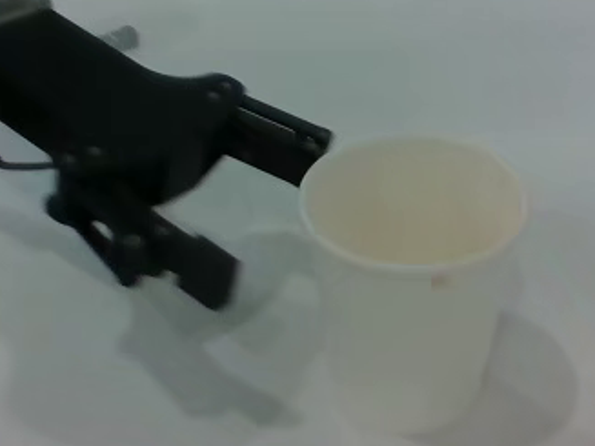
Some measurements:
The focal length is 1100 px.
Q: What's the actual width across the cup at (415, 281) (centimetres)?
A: 5.7 cm
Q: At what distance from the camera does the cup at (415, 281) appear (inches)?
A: 12.9 in
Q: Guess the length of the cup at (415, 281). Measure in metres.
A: 0.106 m
